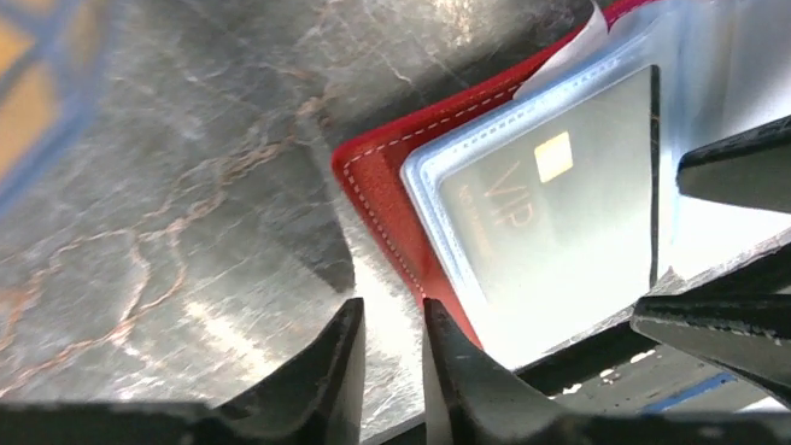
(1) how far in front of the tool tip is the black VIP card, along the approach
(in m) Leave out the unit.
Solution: 0.016
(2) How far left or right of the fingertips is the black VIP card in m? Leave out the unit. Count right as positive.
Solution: 0.042
